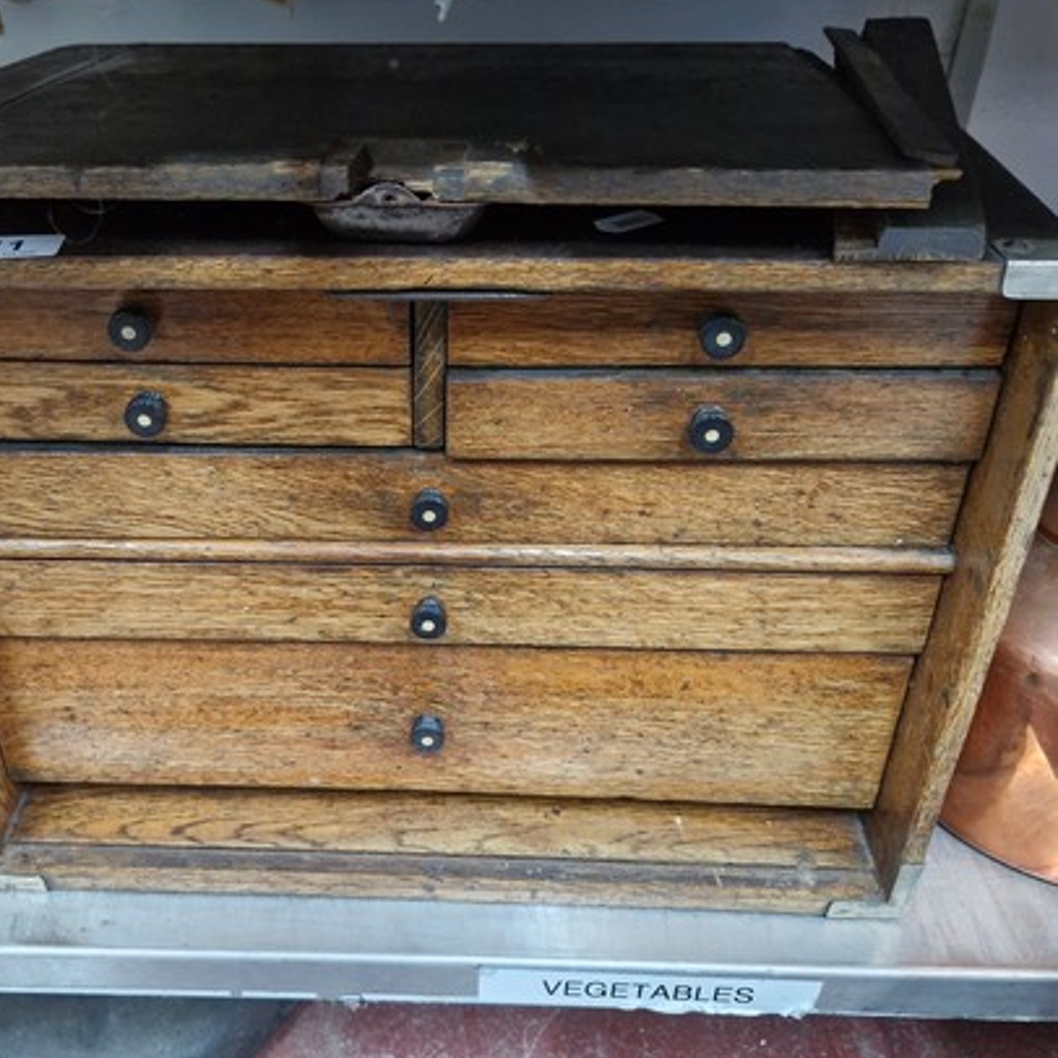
the white paper tag at <650, 991> estimated length (centimetres): 13.9
